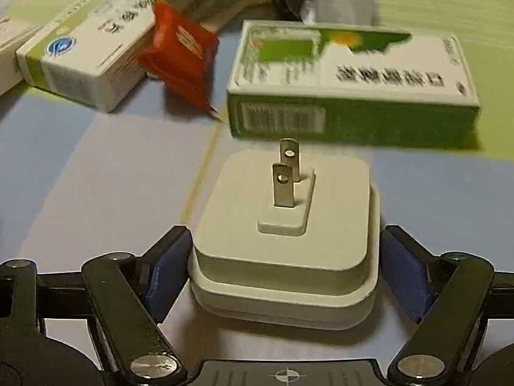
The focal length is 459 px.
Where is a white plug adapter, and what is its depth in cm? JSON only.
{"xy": [285, 240], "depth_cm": 12.2}
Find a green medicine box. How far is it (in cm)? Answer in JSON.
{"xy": [349, 85], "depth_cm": 20.2}
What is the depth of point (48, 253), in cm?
17.5
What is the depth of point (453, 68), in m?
0.211
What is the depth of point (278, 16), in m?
0.294
